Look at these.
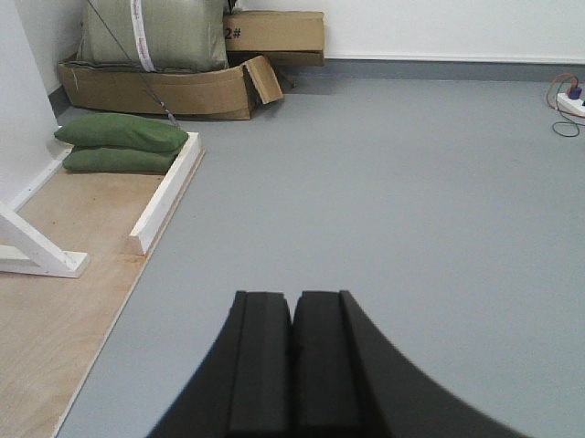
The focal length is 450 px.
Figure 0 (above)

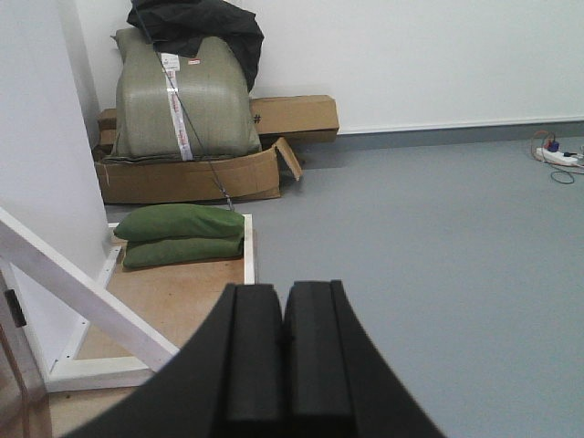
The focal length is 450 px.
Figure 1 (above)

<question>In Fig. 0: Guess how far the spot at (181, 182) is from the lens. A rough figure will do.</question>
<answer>174 centimeters.</answer>
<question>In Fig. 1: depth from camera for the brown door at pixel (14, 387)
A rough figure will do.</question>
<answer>88 centimeters.</answer>
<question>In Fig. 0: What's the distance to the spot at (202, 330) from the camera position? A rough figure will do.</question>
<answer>123 centimeters.</answer>
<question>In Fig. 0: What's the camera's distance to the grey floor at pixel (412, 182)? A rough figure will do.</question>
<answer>177 centimeters.</answer>
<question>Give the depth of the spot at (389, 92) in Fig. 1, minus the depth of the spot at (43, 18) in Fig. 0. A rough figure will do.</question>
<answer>46 centimeters.</answer>
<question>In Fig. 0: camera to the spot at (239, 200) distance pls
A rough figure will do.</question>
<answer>170 centimeters.</answer>
